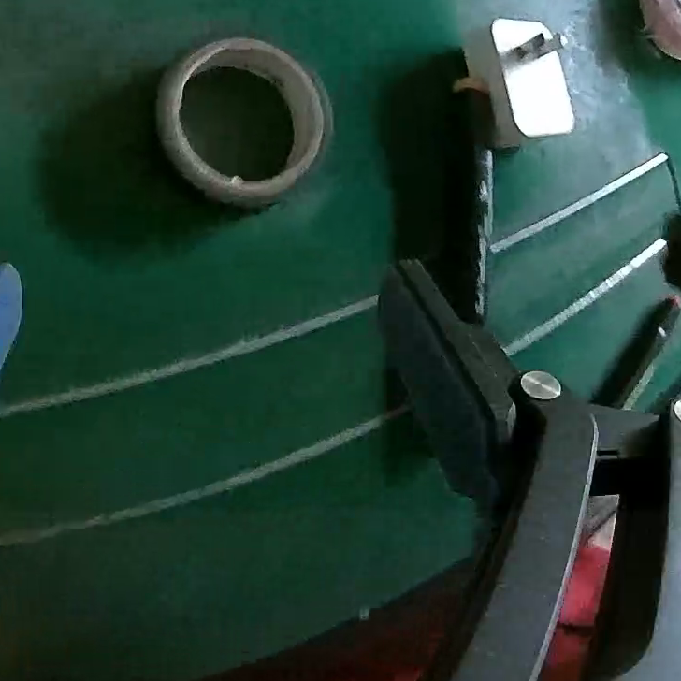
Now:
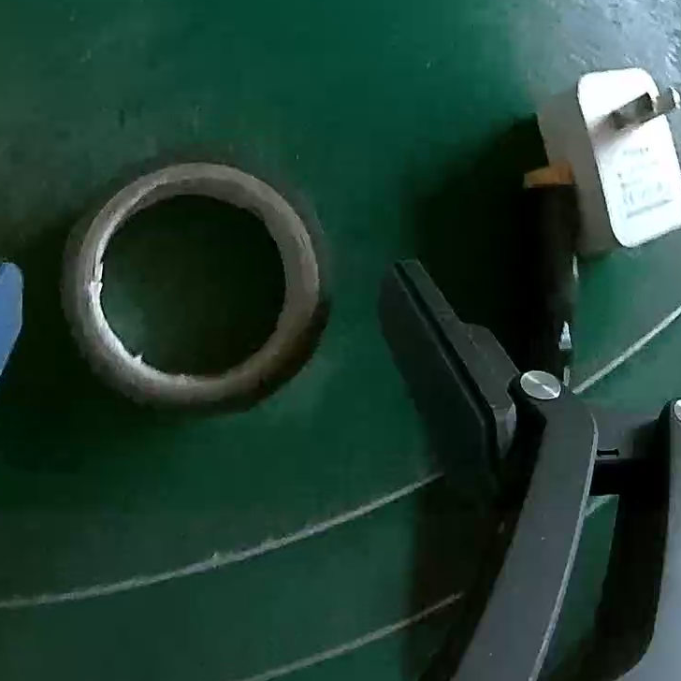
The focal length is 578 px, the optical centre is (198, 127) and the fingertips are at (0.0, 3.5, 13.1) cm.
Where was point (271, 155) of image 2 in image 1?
[290, 48]
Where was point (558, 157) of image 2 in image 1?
[477, 73]
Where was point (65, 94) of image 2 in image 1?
out of view
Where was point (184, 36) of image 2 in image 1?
out of view
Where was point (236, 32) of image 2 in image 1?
out of view
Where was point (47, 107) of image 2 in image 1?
[128, 1]
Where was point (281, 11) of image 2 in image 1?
out of view
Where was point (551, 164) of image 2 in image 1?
[471, 76]
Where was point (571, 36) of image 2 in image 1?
[491, 1]
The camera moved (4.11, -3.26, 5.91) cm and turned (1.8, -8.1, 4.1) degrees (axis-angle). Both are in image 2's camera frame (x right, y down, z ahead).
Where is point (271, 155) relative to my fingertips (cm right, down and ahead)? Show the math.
Same point in image 1: (290, 48)
Lens distortion: small
Without the rotation = (290, 48) rotated by (-1.8, 8.1, -4.1) degrees = (370, 55)
Parallax in y = 55 - 155 = -100 px
Pixels from centre = 55 - 127 = -72 px
Depth = (focal length * move down - pixels from centre * move ahead) / parallax = (578 * (-3.26) - (-72) * 5.91) / (-100) = (-1884.28 - (-425.52)) / (-100) = -1458.76 / (-100) = 14.6 cm
Right of the camera = (x - centre x) * depth / focal length = (271 - 198) * 14.6 / 578 = 1.8 cm
Down from the camera = (y - centre y) * depth / focal length = (155 - 127) * 14.6 / 578 = 0.7 cm
Offset = (right, down, depth) - fingertips = (1.8, 0.7, 14.6) - (0.0, 3.5, 13.1) = (1.8, -2.8, 1.5) cm
Would closing now pinch that exact spot? no
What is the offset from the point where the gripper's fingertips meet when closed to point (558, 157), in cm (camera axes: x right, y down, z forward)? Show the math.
Same point in image 1: (477, 73)
Lens distortion: too large to triangulate
Estimated depth ~ 14.2 cm
Right of the camera ~ 10.3 cm
Down from the camera ~ 0.9 cm
Offset = (right, down, depth) - fingertips = (10.3, 0.9, 14.2) - (0.0, 3.5, 13.1) = (10.3, -2.6, 1.1) cm
Would closing now pinch that exact spot? no
